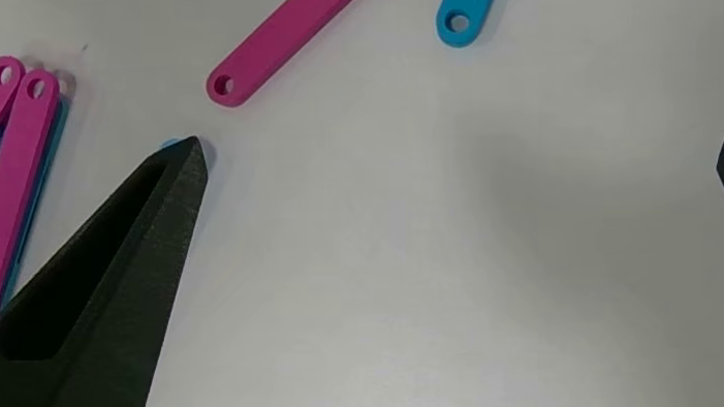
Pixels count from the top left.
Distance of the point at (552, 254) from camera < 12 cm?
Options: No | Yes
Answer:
No
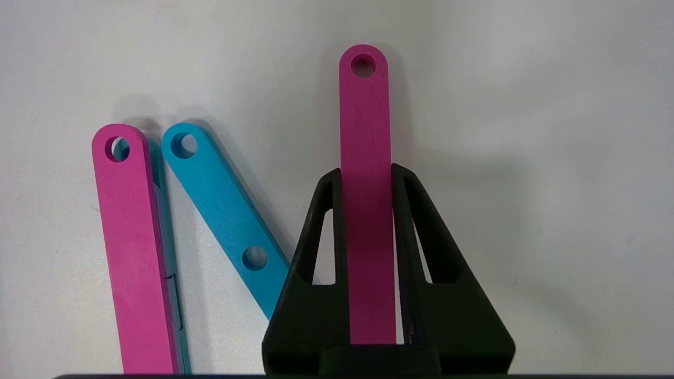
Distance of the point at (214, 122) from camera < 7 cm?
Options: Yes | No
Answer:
No
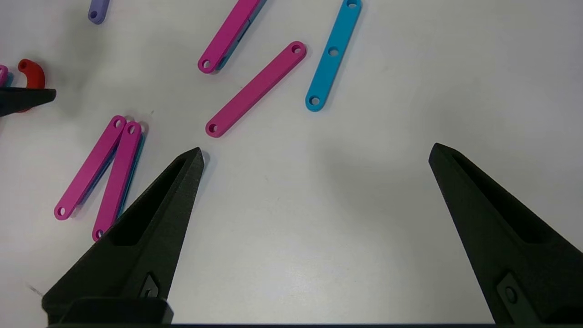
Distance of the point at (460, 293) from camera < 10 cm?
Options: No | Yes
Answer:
No
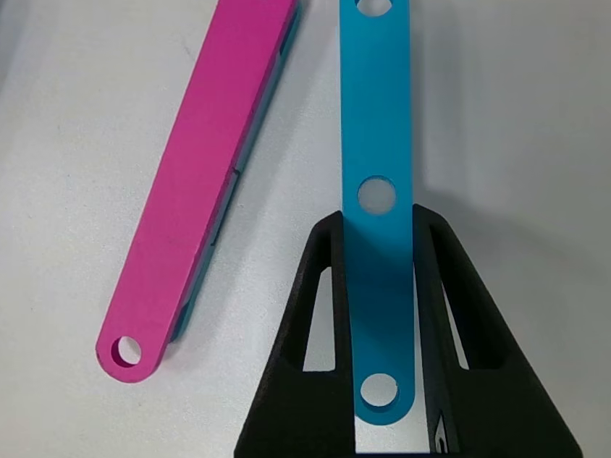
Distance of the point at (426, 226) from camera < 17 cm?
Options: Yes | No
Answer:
Yes
